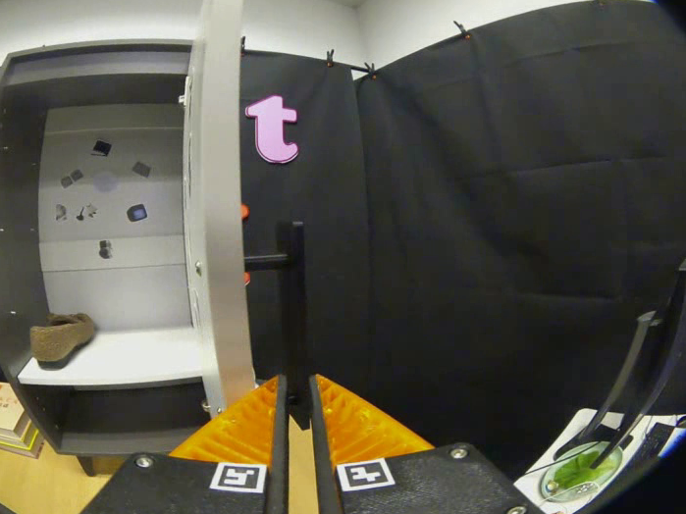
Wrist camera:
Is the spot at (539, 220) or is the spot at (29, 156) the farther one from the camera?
The spot at (539, 220)
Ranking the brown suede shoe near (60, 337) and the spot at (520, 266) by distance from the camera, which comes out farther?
The spot at (520, 266)
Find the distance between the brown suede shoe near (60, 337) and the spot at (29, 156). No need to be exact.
431 millimetres
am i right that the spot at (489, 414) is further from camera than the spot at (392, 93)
No
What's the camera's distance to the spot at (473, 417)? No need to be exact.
864 millimetres
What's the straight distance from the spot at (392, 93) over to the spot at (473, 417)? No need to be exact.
1304 millimetres
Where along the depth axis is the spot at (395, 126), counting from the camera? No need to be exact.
1040 millimetres
